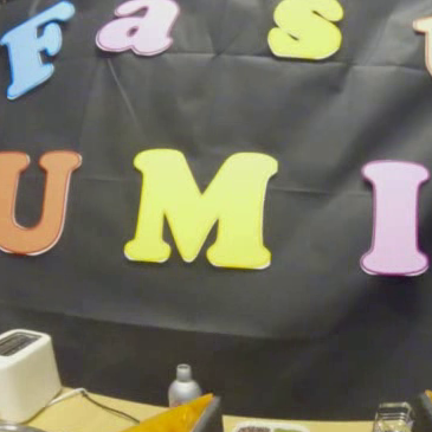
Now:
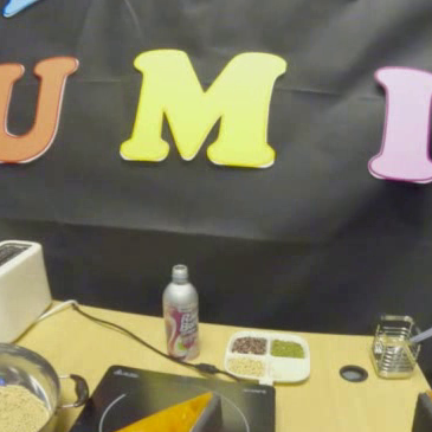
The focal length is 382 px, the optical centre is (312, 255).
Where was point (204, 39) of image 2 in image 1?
[198, 138]
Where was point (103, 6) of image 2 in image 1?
[102, 98]
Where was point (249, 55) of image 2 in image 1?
[241, 155]
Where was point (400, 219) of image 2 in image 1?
[395, 310]
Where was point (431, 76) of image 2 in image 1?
[416, 167]
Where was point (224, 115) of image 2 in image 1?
[221, 218]
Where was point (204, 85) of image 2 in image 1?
[200, 187]
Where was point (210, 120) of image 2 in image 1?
[207, 222]
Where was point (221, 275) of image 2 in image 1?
[224, 372]
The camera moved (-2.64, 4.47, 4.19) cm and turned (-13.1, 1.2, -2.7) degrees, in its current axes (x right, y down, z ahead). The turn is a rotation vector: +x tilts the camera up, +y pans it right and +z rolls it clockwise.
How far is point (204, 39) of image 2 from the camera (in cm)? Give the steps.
Same point in image 1: (198, 138)
Lens distortion: too large to triangulate
Estimated depth ≈ 73.1 cm
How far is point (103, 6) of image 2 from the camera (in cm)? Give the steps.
Same point in image 1: (102, 98)
Lens distortion: too large to triangulate
Estimated depth ≈ 63.4 cm
